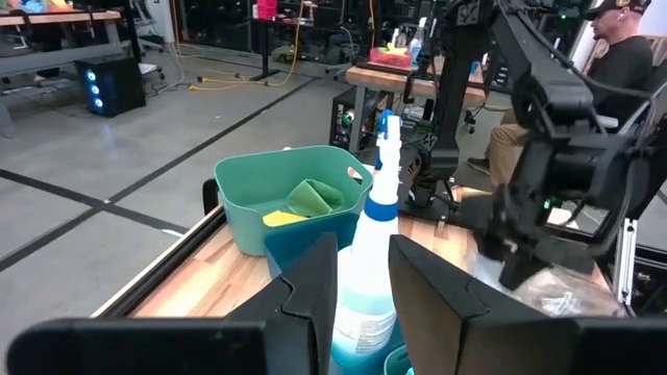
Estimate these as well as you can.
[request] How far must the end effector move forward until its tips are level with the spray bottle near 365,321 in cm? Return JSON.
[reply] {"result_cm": 19.6}
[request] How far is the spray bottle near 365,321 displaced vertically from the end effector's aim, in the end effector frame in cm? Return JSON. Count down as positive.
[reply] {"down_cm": 20.0}
